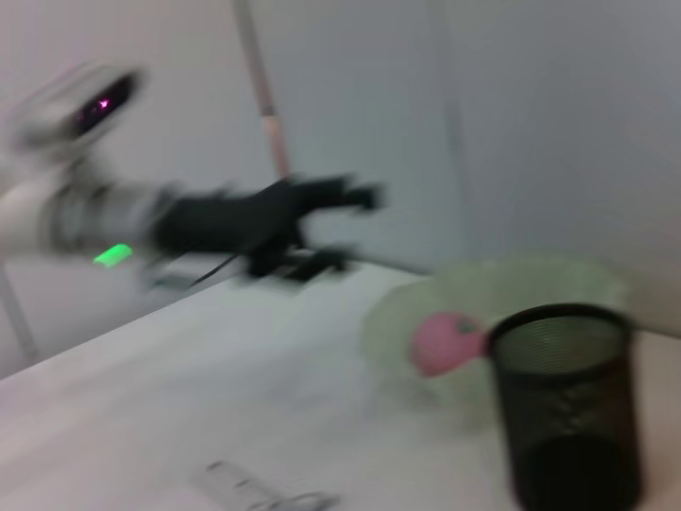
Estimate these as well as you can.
distance from camera to the point at (654, 305) (millimetres): 541
deeper object, the point at (303, 301) vs the point at (501, 79): point at (303, 301)
lens-to-point at (149, 373) distance (millimetres): 731
farther target (the point at (480, 472), the point at (398, 324)): point at (398, 324)
Distance (the point at (501, 79), the point at (398, 324)) (millimetres): 241
the point at (502, 129) ↔ the point at (303, 301) distance (millimetres): 340
line length the point at (654, 305) to the point at (149, 373) (millimetres): 523
the point at (502, 129) distance to camera (millimetres): 604
